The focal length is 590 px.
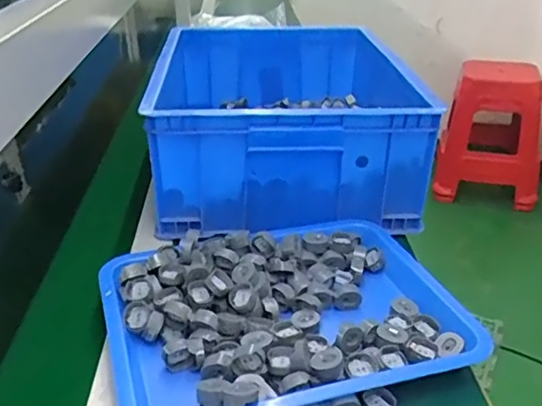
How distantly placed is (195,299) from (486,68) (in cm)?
222.9

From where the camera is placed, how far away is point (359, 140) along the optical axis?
2.237 ft

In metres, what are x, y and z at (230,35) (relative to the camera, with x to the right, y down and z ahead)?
(-0.070, -0.290, 1.021)

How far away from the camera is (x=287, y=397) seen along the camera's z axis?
463mm

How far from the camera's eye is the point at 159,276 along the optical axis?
59.0cm

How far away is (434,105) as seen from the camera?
0.670 metres

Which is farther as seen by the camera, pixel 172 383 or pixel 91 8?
pixel 91 8

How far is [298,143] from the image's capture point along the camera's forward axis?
662 mm

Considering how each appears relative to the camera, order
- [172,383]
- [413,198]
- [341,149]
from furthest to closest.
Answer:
[413,198]
[341,149]
[172,383]

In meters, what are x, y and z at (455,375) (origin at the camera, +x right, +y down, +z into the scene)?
(0.159, 0.149, 0.507)

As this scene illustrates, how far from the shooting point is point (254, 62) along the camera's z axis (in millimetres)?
1044

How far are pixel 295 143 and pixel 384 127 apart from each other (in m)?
0.105

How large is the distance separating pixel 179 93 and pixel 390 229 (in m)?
0.510

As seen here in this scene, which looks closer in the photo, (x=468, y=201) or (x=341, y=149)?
(x=341, y=149)

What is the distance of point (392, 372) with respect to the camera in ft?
1.616

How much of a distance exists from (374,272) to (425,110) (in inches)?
7.55

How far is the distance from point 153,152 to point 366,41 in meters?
0.478

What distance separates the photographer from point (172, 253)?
2.070ft

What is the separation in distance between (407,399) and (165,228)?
1.186 ft

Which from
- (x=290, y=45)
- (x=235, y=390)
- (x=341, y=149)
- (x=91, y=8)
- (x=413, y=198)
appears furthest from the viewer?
(x=91, y=8)

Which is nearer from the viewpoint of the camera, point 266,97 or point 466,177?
point 266,97

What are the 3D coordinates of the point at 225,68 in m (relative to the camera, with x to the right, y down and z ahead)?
(-0.081, -0.242, 1.052)

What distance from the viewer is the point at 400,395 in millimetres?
491
